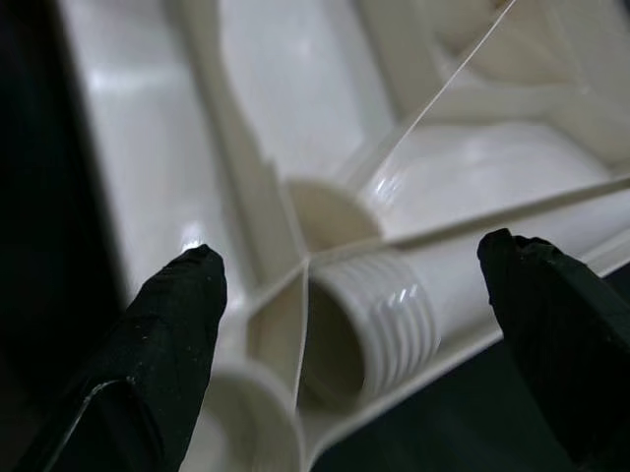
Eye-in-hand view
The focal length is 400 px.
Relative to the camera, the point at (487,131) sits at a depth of 25.8 centimeters.
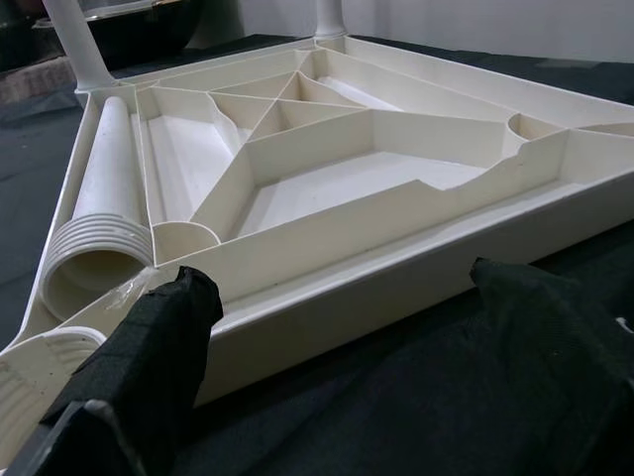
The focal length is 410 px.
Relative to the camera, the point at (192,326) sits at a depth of 8.5 centimeters.
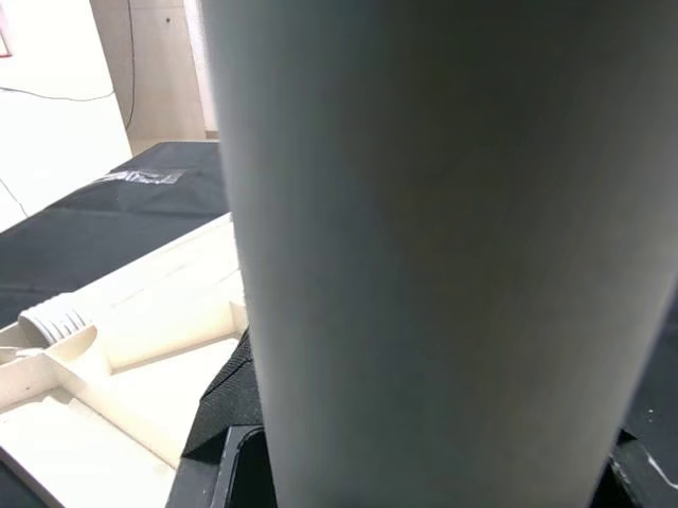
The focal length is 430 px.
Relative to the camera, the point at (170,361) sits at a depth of 32.0 centimeters.
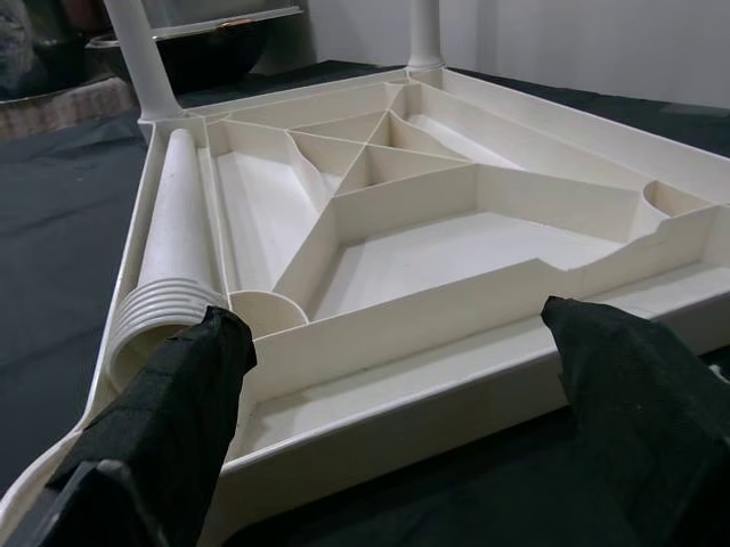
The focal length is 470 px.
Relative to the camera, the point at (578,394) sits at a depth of 8.9 centimeters.
